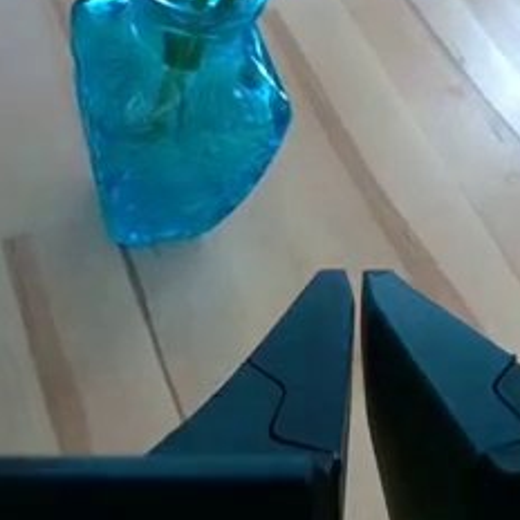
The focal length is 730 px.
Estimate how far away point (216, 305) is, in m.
0.302
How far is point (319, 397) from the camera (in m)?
0.067
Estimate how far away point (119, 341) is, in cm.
28.2
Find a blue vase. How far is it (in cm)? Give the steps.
Pixel: (187, 124)
Edge pixels: (80, 100), (272, 66)
Span in the image = √((272 − 80)² + (100 − 66)²) = 195 px
True span ≈ 6.9 cm
Distance = focal length × true span ÷ span in the image = 730 × 6.9 ÷ 195 = 25.8 cm
